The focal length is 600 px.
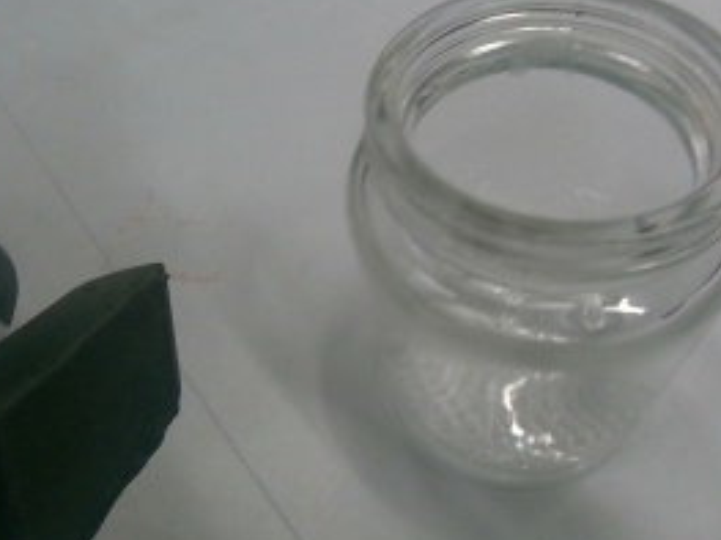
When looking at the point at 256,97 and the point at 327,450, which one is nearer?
the point at 327,450

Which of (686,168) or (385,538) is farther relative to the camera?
(686,168)

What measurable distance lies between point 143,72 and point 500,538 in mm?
240

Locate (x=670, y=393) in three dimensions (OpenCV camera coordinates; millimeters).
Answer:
(87, 35, 161)

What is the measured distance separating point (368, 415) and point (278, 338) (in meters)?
0.038

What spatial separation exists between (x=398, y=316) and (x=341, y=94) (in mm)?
110

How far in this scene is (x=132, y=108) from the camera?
260mm

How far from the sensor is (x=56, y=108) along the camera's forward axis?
266mm

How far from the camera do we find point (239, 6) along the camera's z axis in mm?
295

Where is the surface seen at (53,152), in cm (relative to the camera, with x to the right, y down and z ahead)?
(-12.4, -4.8, 25.0)

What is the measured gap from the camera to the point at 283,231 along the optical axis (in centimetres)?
21.2

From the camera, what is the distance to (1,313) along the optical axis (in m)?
0.142

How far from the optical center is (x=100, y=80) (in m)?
0.273

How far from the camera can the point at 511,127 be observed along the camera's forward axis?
228 mm

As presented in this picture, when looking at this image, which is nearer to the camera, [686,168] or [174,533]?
[174,533]

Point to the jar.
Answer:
[552,220]

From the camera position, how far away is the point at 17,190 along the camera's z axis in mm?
241

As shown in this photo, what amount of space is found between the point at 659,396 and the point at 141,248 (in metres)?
0.175
